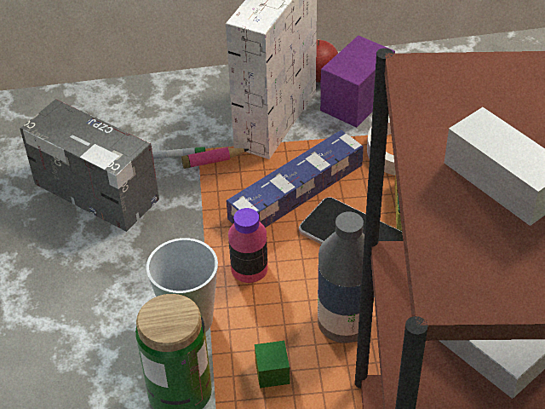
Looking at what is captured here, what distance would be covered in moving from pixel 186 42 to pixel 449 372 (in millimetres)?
982

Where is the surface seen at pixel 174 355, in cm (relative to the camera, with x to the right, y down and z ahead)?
(-10.1, 15.5, 105.2)

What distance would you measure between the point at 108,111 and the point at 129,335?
41.0 cm

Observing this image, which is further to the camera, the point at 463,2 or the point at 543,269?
the point at 463,2

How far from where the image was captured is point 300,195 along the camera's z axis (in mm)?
1347

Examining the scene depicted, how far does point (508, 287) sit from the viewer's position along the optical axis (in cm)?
65.7

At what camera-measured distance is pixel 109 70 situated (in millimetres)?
1739

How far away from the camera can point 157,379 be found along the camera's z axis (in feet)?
3.565

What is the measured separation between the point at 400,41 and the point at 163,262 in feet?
2.552

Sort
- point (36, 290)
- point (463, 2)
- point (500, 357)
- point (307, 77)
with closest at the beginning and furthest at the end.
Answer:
point (500, 357)
point (36, 290)
point (307, 77)
point (463, 2)

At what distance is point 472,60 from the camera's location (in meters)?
0.815

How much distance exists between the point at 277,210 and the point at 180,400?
31.9 centimetres

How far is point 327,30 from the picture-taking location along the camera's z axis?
1751 mm

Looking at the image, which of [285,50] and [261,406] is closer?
[261,406]

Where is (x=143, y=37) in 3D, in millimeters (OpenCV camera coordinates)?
(-214, -278, 1701)

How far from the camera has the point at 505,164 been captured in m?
0.687

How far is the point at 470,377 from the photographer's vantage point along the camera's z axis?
881 millimetres
